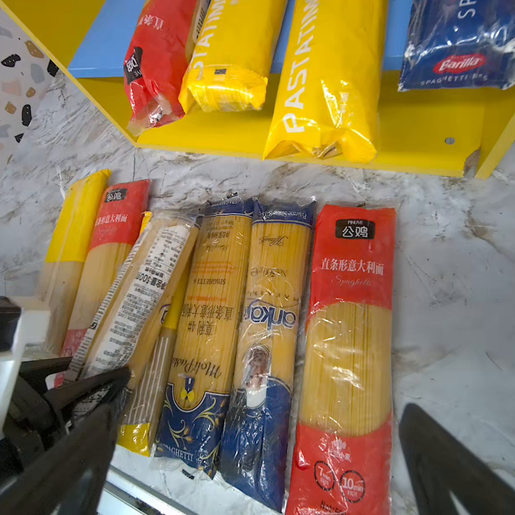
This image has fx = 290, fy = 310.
**If a person looks straight into the lens, is the dark blue pack at (469, 38) on their right side relative to the yellow pack at (326, 113)?**
no

**To close the gap between the dark blue pack at (469, 38) and the red pack at (157, 59) by moving only the red pack at (157, 59), which way should the arm slide it in the image, left or right?**
right

**If you listed the objects in the order a Hebrew reader scans a line, which comes last, the yellow pack at (326, 113) or the red pack at (157, 59)?**
the red pack

